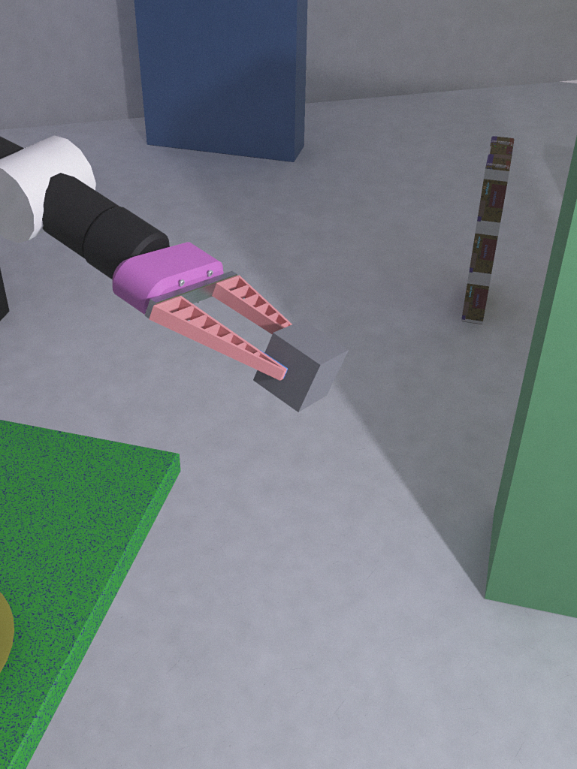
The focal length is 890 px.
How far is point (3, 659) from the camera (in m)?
0.74
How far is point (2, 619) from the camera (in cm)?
77.6
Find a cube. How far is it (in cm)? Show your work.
Position in the image: (303, 364)
Endpoints: (277, 397), (320, 332)
Size in pixels = √((320 - 277)² + (397 - 332)²) = 78 px
Real size ≈ 5.3 cm
Depth = focal length × real size / size in pixels = 890 × 5.3 / 78 = 60.5 cm
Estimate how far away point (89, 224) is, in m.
0.62
